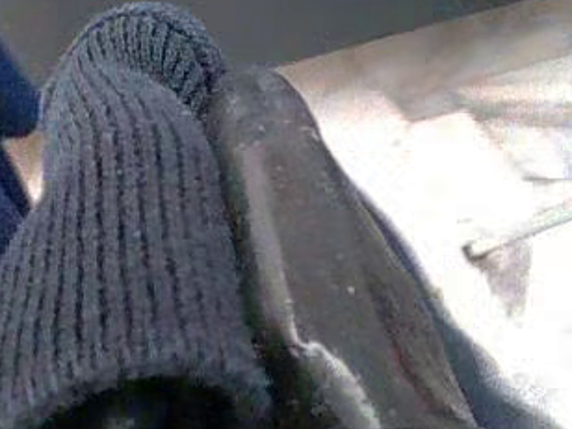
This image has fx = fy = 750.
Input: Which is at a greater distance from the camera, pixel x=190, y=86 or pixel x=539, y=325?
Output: Pixel x=539, y=325
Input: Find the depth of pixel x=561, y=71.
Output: 1080 mm
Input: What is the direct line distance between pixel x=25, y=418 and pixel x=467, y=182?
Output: 1042 mm
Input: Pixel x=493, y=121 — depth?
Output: 1074 mm
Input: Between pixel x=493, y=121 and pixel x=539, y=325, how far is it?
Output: 277 mm
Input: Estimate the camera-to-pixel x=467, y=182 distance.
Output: 1076 mm
